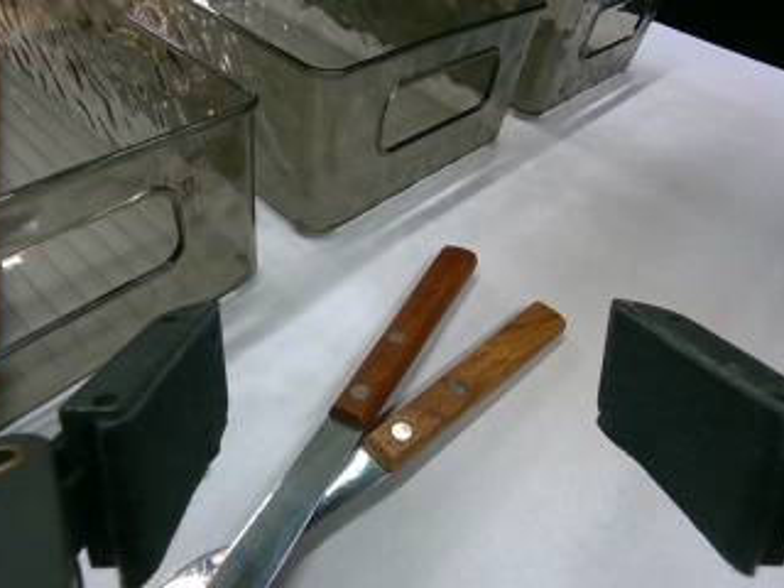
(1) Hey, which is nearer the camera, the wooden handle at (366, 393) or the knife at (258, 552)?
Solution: the knife
